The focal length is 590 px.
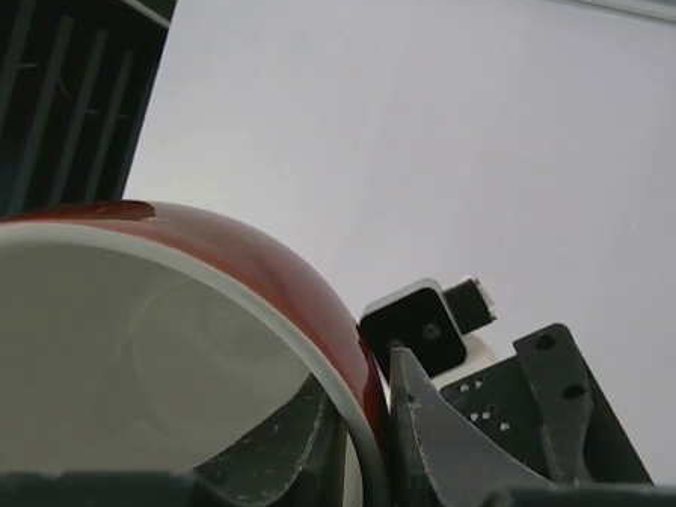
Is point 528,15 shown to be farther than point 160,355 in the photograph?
Yes

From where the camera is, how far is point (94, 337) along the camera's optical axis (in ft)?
0.52

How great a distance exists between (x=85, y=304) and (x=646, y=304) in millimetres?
642

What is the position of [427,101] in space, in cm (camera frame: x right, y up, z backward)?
(11.3, 18.9, -74.0)

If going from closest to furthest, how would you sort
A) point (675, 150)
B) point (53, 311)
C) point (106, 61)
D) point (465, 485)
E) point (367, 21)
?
point (465, 485) < point (53, 311) < point (675, 150) < point (367, 21) < point (106, 61)

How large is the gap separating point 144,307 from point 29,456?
0.153ft

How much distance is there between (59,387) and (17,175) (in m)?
2.53

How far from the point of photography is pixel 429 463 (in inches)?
2.99

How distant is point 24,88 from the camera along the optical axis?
2.36 metres

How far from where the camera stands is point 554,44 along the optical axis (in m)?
0.68

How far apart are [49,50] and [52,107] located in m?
0.23

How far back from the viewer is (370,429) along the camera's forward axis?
10.1 cm

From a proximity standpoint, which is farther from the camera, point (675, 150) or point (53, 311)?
point (675, 150)

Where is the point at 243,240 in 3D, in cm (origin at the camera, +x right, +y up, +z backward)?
(-1.8, 0.2, -11.5)

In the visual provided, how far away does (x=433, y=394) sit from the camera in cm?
10.6

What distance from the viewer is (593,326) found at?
2.178ft

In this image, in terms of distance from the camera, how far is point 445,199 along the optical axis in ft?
2.40

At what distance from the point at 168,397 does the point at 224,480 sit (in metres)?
0.10

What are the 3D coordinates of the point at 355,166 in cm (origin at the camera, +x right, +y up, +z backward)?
(2.4, 11.2, -77.8)

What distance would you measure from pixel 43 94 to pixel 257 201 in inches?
75.66

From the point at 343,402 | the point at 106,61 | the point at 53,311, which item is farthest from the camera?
the point at 106,61

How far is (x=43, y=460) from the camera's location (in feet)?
0.51

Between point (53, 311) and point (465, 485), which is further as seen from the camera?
point (53, 311)
